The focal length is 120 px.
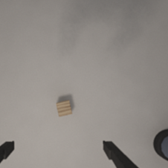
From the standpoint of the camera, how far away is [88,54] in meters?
0.394

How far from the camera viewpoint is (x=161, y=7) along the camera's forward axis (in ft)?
1.429

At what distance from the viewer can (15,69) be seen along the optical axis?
35.8 cm

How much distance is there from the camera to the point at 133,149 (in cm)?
39.5

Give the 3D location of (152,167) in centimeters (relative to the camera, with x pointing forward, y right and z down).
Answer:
(39.9, 20.1, 25.5)

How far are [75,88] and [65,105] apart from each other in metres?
0.069

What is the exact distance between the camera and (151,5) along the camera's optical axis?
0.432 meters

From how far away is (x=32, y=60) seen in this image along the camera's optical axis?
0.368m

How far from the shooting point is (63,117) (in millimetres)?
370

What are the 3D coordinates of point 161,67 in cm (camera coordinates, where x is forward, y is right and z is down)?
(42.3, 22.2, -4.5)

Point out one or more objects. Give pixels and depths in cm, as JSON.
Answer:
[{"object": "cube", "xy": [64, 108], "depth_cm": 33.5}]

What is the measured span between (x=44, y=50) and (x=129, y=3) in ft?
0.952

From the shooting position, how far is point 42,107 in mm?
363
